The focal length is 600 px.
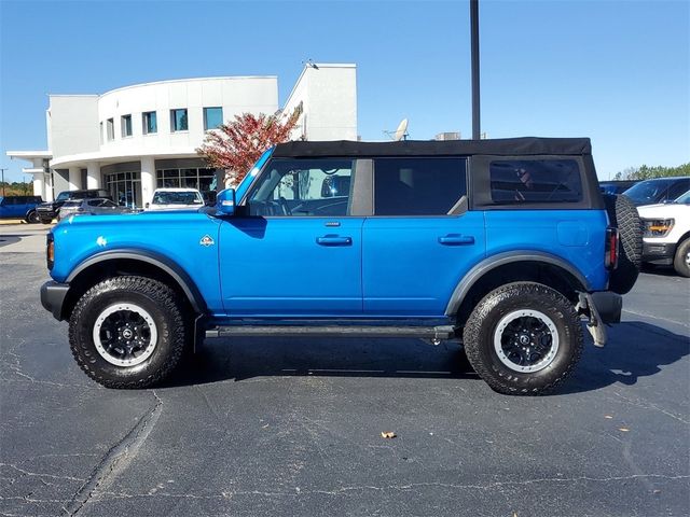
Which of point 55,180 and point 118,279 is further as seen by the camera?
point 55,180

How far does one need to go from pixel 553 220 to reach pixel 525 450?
74.3 inches

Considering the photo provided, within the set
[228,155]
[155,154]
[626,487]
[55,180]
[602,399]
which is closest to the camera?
[626,487]

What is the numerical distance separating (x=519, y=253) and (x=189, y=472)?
289 centimetres

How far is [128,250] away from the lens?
486cm

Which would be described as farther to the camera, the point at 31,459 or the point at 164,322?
the point at 164,322

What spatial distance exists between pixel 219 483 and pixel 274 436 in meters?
0.71

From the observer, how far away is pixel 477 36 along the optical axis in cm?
1035

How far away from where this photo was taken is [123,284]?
491 cm

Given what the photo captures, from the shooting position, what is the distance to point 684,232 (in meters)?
11.3

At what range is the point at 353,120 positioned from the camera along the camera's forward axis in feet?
81.9

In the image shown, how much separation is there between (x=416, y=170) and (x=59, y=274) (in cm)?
307

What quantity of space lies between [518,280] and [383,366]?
154 cm

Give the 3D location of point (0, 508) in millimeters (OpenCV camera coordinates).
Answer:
(-1793, 1305, 3139)

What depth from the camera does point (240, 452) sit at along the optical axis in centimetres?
382

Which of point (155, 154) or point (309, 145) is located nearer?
point (309, 145)

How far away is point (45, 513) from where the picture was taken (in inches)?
122

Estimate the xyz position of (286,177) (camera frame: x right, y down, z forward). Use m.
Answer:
(-0.50, -0.69, 5.12)

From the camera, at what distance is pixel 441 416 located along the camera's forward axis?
175 inches

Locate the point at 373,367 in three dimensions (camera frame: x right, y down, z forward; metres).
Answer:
(0.27, 1.04, 5.71)

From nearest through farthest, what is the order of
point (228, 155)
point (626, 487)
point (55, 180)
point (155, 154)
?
point (626, 487), point (228, 155), point (155, 154), point (55, 180)

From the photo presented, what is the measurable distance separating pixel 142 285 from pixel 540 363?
3269mm

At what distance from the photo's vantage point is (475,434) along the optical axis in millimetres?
4102
